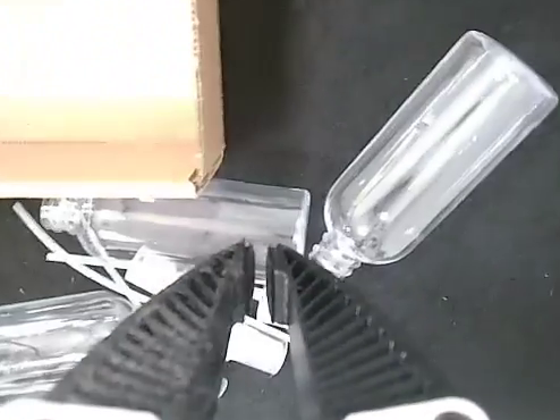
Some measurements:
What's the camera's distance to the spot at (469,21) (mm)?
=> 199mm.
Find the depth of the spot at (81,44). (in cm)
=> 22cm.
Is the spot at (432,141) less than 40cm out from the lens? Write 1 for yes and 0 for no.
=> 1
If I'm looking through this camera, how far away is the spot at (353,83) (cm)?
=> 21cm.
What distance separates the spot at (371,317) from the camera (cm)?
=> 11cm.
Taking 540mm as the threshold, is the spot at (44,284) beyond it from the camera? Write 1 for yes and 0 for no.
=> 0
